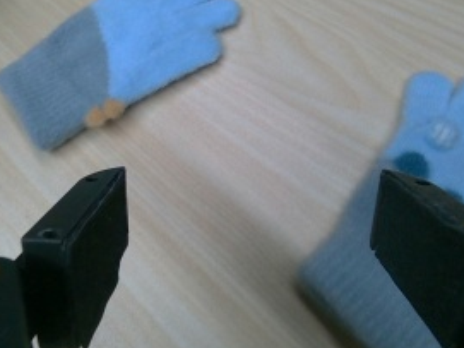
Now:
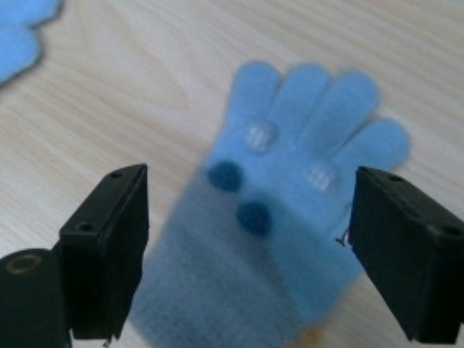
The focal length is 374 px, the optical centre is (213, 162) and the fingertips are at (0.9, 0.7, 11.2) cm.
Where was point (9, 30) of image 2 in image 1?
[197, 32]
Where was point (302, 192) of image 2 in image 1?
out of view
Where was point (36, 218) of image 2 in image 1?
[209, 193]
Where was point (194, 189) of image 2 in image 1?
[369, 179]
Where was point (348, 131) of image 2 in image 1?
out of view
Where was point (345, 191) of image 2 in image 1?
out of view
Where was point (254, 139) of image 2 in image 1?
[439, 135]
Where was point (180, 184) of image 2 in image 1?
[354, 174]
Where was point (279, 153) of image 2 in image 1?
[463, 150]
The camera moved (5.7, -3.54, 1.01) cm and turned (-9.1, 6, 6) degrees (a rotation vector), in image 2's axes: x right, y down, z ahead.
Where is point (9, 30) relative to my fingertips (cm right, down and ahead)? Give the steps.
Match in image 1: (197, 32)
Lens distortion: small
Without the rotation = (197, 32) rotated by (9.1, -6, -6) degrees = (137, -36)
Parallax in x = 137 − 9 = 128 px
Pixels from centre = 137 − 213 = -76 px
Depth = (focal length × move right − pixels from centre × move ahead) ÷ parallax = (374 × 5.7 − (-76) × 1.01) ÷ 128 = (2131.8 − (-76.76)) ÷ 128 = 2208.56 ÷ 128 = 17.3 cm
Right of the camera = (x − centre x) × depth ÷ focal length = (9 − 213) × 17.3 ÷ 374 = -9.4 cm
Down from the camera = (y − centre y) × depth ÷ focal length = (30 − 162) × 17.3 ÷ 374 = -6.1 cm
Offset = (right, down, depth) − fingertips = (-9.4, -6.1, 17.3) − (0.9, 0.7, 11.2) = (-10.3, -6.8, 6.1) cm
Would closing now pinch that exact spot? no
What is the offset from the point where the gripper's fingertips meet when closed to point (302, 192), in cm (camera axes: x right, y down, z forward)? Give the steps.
Match in image 1: out of view, so can't triangulate
Estimated depth ≈ 14.1 cm
Right of the camera = (x − centre x) × depth ÷ focal length = (302 − 213) × 14.1 ÷ 374 = 3.4 cm
Down from the camera = (y − centre y) × depth ÷ focal length = (192 − 162) × 14.1 ÷ 374 = 1.1 cm
Offset = (right, down, depth) − fingertips = (3.4, 1.1, 14.1) − (0.9, 0.7, 11.2) = (2.5, 0.4, 2.9) cm
Would closing now pinch that exact spot? no
